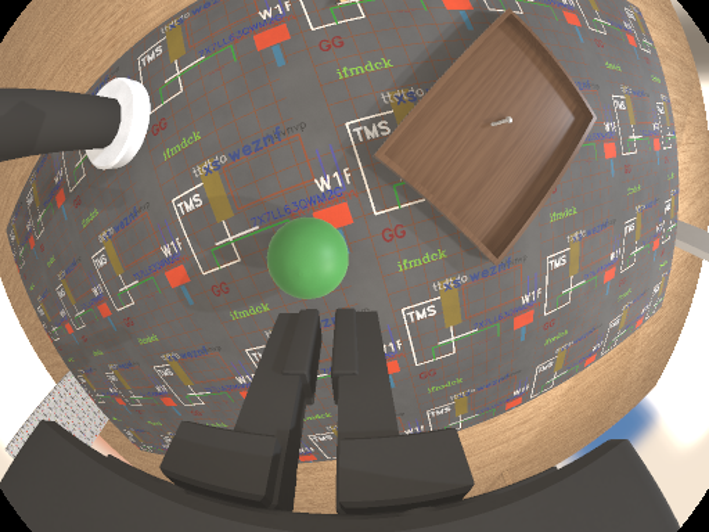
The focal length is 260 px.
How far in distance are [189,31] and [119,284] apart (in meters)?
0.27

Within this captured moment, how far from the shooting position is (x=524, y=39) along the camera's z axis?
13.6cm

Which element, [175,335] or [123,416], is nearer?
[175,335]

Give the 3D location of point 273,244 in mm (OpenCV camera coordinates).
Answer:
(-51, -14, 159)

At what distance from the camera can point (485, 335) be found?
24.5 centimetres

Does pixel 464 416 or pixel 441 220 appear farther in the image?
pixel 464 416

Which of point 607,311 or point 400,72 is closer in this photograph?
point 400,72

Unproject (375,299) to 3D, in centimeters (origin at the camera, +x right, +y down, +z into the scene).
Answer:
(1.9, 2.9, 22.4)

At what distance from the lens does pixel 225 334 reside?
9.21 inches

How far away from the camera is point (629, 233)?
0.681 feet

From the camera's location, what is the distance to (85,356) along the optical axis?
0.26 metres

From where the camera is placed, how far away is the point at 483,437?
1.59m

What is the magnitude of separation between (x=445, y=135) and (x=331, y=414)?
1.033ft

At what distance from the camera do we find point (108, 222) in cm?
18.6

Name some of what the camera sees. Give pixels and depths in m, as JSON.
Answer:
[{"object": "ball", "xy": [308, 258], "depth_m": 0.151}, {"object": "tray", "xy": [488, 155], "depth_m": 0.179}]

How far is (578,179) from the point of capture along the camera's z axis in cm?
18.6

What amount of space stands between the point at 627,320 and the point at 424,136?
1.545 feet

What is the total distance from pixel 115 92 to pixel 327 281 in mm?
262
